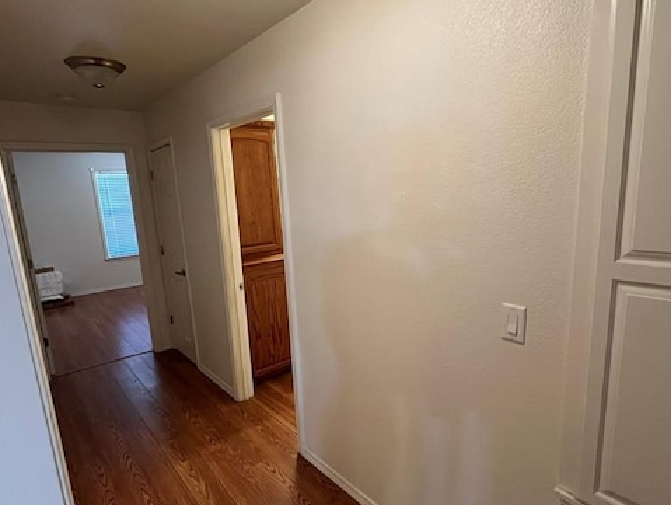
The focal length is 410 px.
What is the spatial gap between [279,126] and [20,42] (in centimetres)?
127

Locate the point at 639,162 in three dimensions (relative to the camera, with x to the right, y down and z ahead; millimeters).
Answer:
(687, -202, 929)

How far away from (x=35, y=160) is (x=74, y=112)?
373cm

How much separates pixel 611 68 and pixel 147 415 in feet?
10.5

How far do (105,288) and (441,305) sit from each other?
23.2ft

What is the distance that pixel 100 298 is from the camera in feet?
21.6

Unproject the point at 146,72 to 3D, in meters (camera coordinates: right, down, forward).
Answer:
(-1.18, -1.11, 2.64)

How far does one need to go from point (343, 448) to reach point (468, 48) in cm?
184

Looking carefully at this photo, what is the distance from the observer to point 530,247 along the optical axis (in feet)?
3.86

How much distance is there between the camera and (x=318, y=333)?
2111 millimetres

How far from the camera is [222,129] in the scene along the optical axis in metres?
2.71

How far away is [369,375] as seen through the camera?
1.83 meters

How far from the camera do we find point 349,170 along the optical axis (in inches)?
68.8

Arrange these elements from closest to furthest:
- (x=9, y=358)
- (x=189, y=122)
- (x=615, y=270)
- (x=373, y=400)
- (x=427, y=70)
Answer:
(x=9, y=358) → (x=615, y=270) → (x=427, y=70) → (x=373, y=400) → (x=189, y=122)

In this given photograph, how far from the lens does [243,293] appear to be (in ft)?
9.68

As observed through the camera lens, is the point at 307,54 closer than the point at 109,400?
Yes

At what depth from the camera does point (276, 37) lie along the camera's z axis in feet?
6.69

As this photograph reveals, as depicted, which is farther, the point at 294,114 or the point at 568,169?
the point at 294,114

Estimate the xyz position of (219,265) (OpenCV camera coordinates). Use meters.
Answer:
(-0.82, 0.10, 2.93)

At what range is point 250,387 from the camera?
10.1 ft

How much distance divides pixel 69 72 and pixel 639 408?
10.4 feet

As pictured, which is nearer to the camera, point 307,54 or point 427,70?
point 427,70

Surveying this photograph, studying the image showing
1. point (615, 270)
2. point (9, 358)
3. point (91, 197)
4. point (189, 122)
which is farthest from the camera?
point (91, 197)
